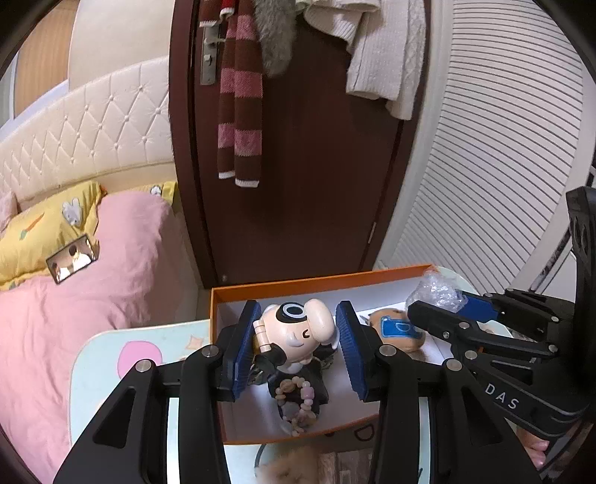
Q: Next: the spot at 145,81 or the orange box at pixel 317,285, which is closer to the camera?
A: The orange box at pixel 317,285
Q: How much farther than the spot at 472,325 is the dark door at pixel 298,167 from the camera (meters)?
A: Approximately 0.611 meters
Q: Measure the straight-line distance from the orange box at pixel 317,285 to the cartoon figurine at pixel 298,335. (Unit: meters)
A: Approximately 0.120 meters
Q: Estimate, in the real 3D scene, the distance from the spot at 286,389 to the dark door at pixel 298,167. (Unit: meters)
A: Approximately 0.672 meters
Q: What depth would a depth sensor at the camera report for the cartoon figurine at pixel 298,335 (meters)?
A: Approximately 0.092 meters
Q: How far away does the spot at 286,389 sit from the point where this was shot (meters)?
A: Approximately 0.141 meters
